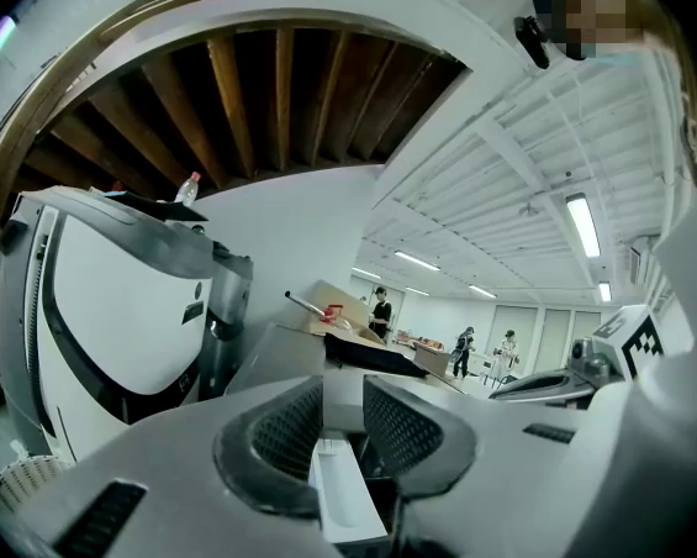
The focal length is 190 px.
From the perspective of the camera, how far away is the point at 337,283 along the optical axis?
5.634 ft

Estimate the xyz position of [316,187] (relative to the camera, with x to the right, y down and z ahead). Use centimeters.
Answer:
(-29.0, -84.2, 159.2)

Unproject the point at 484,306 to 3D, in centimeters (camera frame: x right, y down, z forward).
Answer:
(405.3, 80.7, 482.8)

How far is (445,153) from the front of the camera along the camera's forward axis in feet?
4.246

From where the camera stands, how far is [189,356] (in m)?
0.453

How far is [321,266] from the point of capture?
1.654 m

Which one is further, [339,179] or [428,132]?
[339,179]

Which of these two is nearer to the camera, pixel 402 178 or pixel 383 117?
pixel 383 117

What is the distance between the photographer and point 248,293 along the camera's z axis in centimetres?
116.2

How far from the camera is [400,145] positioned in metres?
1.480

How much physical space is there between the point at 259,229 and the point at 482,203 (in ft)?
8.155

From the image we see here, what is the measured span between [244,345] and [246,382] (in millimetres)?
1431

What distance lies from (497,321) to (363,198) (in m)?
5.407

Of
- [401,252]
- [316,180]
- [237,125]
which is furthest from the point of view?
[401,252]

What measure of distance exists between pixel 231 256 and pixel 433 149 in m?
1.698

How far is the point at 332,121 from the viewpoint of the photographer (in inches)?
44.94

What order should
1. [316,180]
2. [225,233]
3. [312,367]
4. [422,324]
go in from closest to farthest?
[312,367], [225,233], [316,180], [422,324]

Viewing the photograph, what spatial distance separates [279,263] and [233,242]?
1.391 feet

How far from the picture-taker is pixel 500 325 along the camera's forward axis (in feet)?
14.535

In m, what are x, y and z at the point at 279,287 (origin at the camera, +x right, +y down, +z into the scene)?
(-0.590, 0.067, 1.531)

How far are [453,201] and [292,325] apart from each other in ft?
7.798

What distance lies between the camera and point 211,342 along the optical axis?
0.832 m

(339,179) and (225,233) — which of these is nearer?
(225,233)
